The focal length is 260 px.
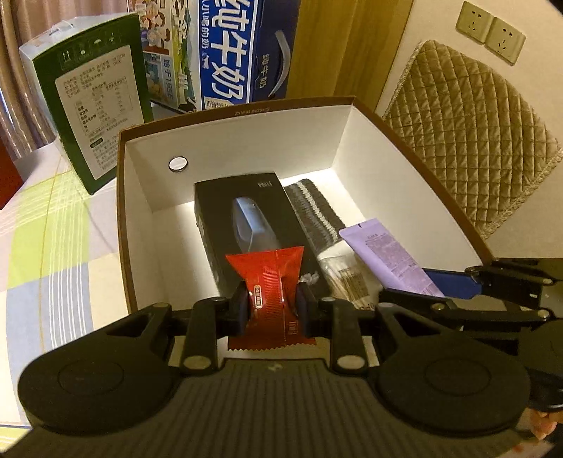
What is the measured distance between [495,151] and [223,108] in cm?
53.0

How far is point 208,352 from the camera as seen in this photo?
0.213 ft

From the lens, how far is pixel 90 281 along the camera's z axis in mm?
222

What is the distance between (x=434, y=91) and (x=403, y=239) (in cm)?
44.7

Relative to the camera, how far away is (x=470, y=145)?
436mm

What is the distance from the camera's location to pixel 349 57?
51.0 cm

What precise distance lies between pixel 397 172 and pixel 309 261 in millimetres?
129

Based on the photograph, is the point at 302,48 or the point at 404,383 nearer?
the point at 404,383

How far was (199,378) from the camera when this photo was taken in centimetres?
5.4

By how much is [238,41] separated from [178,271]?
0.257m

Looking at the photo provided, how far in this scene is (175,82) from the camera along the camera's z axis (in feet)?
1.128

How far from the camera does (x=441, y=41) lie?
16.63 inches

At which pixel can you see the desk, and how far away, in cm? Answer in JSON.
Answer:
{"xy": [53, 247], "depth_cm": 23.3}

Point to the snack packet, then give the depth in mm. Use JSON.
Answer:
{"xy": [271, 282], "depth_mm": 140}

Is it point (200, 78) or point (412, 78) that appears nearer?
point (200, 78)

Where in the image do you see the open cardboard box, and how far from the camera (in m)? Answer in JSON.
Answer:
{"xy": [243, 141], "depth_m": 0.249}

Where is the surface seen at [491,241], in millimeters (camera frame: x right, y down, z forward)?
(553, 43, 505)

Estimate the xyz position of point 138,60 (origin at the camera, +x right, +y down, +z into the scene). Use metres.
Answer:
(-0.154, -0.185, 0.224)

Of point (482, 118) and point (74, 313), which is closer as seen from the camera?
point (74, 313)

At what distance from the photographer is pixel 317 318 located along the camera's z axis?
0.098 meters
